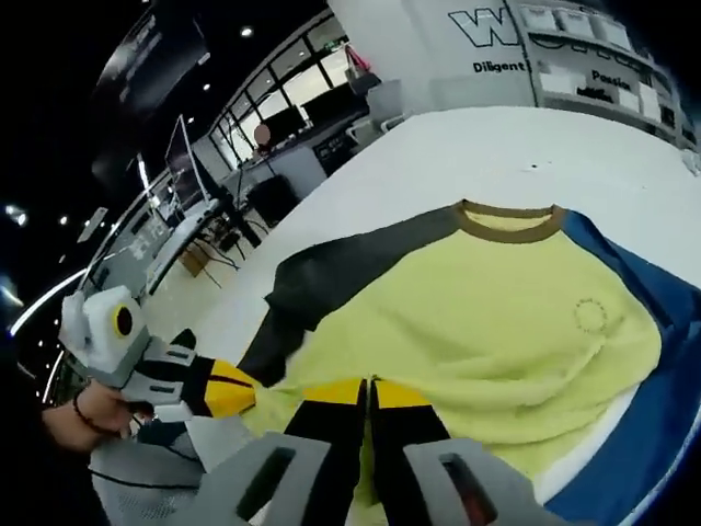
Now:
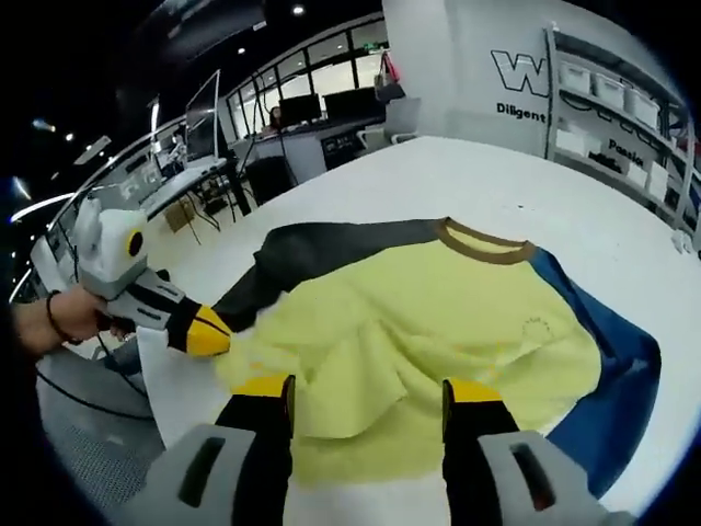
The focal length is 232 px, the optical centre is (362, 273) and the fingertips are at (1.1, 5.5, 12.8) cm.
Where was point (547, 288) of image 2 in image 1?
[589, 258]
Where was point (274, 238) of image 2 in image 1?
[284, 272]
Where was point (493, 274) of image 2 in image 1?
[528, 256]
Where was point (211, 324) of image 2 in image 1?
[229, 379]
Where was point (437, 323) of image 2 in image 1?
[482, 334]
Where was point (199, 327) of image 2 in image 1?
[216, 386]
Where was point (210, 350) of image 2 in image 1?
[237, 407]
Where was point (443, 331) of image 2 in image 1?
[490, 342]
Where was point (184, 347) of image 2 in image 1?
[209, 412]
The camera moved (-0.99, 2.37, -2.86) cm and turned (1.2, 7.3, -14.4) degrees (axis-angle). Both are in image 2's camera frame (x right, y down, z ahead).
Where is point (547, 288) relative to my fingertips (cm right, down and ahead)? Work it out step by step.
Match in image 1: (589, 258)
Lens distortion: too large to triangulate
Estimated depth: about 19.5 cm
Right of the camera: about 20.3 cm
Down from the camera: about 1.7 cm
Offset = (right, down, depth) - fingertips = (20.3, 1.7, 19.5) - (1.1, 5.5, 12.8) = (19.2, -3.8, 6.7) cm
Would the fingertips close on that exact spot? no
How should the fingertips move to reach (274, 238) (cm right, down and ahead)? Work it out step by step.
Match in image 1: (284, 272)
Lens distortion: too large to triangulate
Estimated depth: about 29.6 cm
Right of the camera: about -12.0 cm
Down from the camera: about -4.8 cm
Offset = (right, down, depth) - fingertips = (-12.0, -4.8, 29.6) - (1.1, 5.5, 12.8) = (-13.1, -10.3, 16.8) cm
Would the fingertips close on that exact spot? no
